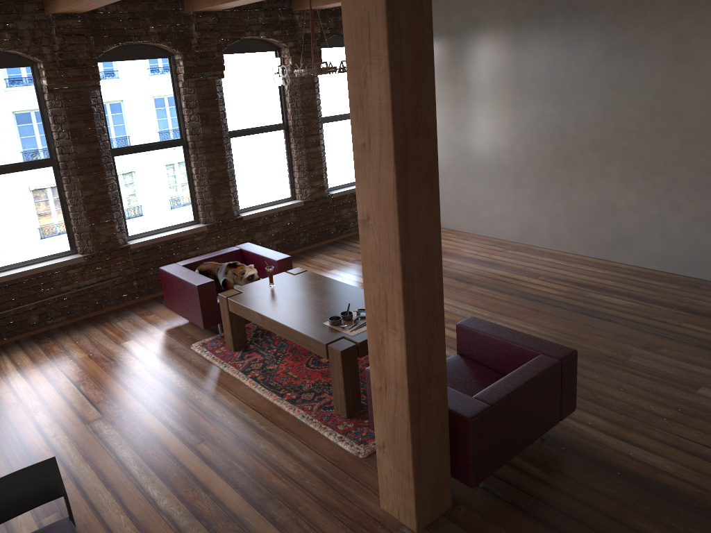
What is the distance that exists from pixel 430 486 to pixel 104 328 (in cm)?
433

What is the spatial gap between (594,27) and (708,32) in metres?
1.17

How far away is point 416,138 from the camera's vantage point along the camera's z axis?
9.26 ft

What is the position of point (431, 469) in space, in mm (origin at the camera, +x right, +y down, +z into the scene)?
(409, 1246, 3312)

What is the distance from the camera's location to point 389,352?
312cm

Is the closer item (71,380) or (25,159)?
(71,380)

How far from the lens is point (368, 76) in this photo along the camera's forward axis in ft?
9.04

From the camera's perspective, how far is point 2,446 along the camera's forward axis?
445cm

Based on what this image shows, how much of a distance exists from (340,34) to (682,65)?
4.23 metres

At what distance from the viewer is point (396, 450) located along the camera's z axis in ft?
10.8

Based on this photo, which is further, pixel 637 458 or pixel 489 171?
pixel 489 171

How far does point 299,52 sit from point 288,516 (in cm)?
591

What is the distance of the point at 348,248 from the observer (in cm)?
848

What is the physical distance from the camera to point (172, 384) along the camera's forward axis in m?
5.14

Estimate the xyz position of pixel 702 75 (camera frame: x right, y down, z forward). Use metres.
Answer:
(3.37, -1.58, 5.98)

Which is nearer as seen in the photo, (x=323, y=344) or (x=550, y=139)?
(x=323, y=344)

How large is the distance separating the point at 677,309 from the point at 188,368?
178 inches

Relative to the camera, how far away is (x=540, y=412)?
12.3 ft

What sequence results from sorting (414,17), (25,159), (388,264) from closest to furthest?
(414,17) → (388,264) → (25,159)

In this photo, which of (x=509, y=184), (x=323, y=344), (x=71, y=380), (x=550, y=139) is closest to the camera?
(x=323, y=344)

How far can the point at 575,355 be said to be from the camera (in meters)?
3.93

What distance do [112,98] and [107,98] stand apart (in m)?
0.06

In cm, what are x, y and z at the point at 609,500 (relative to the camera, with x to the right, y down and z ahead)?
(143, 148, 346)
